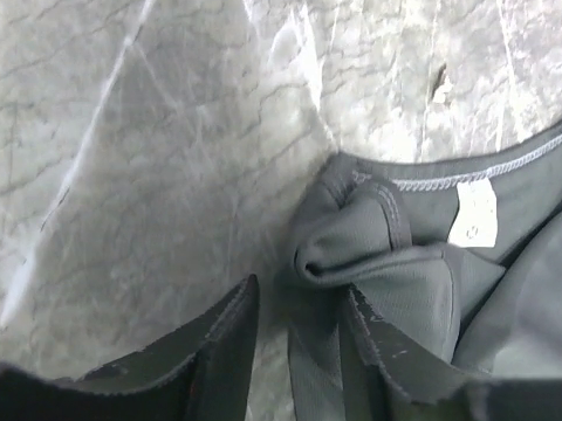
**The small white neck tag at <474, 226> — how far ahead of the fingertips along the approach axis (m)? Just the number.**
0.050

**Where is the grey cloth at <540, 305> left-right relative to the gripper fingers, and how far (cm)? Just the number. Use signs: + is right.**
11.4

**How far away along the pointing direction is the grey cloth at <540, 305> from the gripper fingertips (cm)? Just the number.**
3.4

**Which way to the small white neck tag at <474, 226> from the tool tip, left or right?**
right

